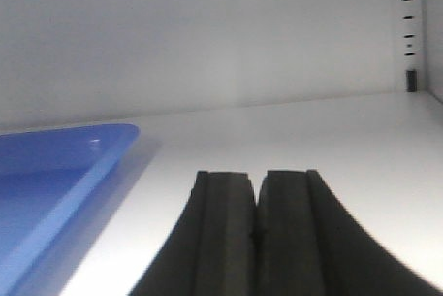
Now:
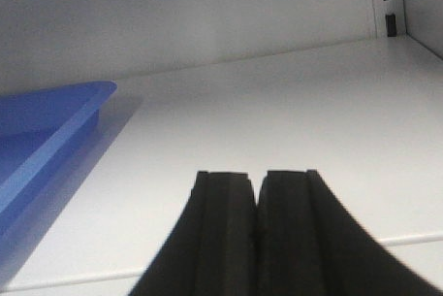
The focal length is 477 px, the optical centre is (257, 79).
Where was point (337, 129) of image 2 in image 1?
[357, 190]
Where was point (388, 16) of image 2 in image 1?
[409, 72]
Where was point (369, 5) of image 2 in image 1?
[391, 59]
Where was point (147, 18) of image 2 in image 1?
[173, 59]
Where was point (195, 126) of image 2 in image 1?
hidden
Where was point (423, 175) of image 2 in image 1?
out of view
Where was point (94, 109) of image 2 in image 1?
[120, 152]
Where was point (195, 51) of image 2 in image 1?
[216, 93]
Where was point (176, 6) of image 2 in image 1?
[202, 49]
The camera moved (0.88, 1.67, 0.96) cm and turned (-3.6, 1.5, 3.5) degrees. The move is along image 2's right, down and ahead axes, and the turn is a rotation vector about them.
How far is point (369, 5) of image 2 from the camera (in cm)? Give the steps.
Same point in image 1: (391, 59)
Lens distortion: small
Corrected for the turn = (391, 59) rotated by (3.6, -1.5, -3.5) degrees = (376, 21)
Disparity in y = 21 − 5 = 16 px
Pixels from centre = 21 − 79 = -58 px
Depth = (focal length × move down − pixels from centre × move ahead) ÷ disparity = (477 × 1.67 − (-58) × 0.96) ÷ 16 = (796.59 − (-55.68)) ÷ 16 = 852.27 ÷ 16 = 53.3 cm
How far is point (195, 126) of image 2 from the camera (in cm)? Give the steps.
Same point in image 1: hidden, so can't triangulate
Estimated depth ≈ 36.5 cm
